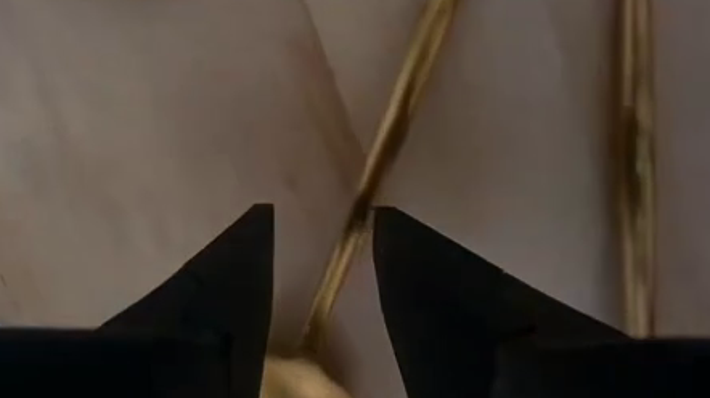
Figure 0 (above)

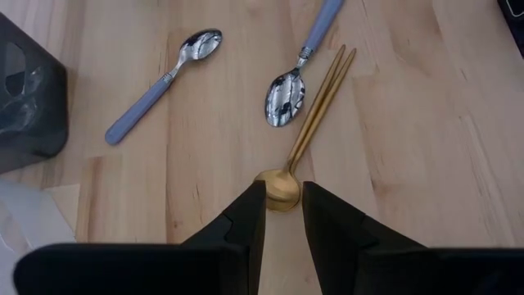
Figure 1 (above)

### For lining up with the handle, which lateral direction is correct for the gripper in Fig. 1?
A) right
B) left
B

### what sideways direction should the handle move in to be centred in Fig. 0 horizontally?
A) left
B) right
A

